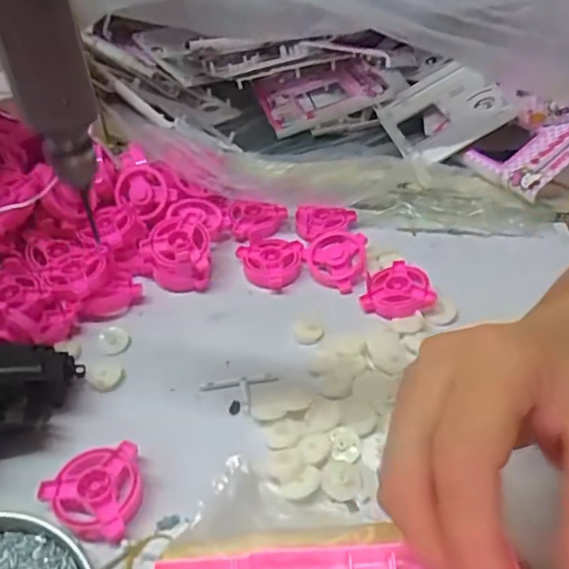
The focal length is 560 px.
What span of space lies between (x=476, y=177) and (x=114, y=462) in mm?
406

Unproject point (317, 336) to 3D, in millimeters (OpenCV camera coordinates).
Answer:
(24, 38, 409)

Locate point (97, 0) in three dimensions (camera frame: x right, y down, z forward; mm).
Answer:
(-165, -252, 497)

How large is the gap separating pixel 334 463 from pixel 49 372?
0.18 m

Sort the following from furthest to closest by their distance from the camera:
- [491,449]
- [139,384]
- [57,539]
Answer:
[139,384], [57,539], [491,449]

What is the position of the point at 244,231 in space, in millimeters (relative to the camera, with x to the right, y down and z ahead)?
(-35, -47, 500)

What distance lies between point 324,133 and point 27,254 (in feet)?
1.13

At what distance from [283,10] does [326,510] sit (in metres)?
0.42

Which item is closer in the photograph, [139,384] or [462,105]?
[139,384]

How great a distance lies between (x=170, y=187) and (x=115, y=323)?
137 mm

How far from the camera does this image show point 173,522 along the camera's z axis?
0.31m

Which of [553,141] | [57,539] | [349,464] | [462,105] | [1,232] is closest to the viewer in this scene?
[57,539]

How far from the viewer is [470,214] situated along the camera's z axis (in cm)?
50.8

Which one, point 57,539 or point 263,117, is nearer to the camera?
point 57,539

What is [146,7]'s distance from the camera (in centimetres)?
50.4

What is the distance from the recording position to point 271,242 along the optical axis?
1.559ft

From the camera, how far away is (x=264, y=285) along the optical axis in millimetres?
455

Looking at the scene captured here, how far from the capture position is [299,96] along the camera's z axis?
0.68 m

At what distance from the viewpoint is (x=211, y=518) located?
296 mm

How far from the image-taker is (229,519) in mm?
298

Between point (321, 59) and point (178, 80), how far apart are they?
189 millimetres

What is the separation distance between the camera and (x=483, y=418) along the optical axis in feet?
0.55

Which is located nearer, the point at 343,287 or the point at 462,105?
the point at 343,287
